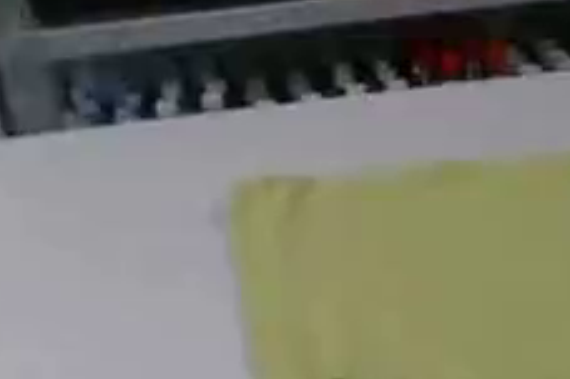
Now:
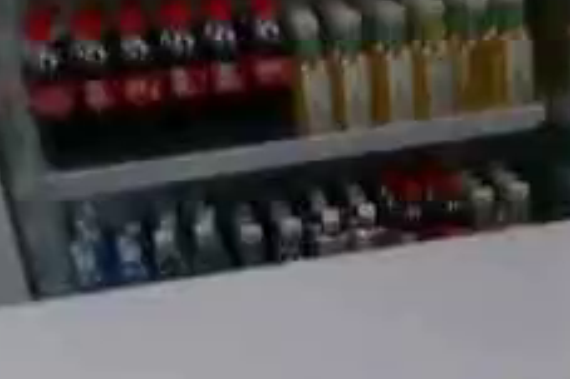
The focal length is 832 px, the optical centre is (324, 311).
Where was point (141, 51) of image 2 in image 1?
out of view
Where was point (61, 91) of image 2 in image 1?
out of view
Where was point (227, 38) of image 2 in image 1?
out of view
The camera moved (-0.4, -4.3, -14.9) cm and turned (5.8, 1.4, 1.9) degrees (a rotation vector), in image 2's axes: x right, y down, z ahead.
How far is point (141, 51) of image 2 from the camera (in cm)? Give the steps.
Same point in image 1: out of view, so can't triangulate
Depth by eye ≈ 135.1 cm
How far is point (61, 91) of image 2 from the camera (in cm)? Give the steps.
Same point in image 1: out of view, so can't triangulate
Depth by eye ≈ 134.9 cm
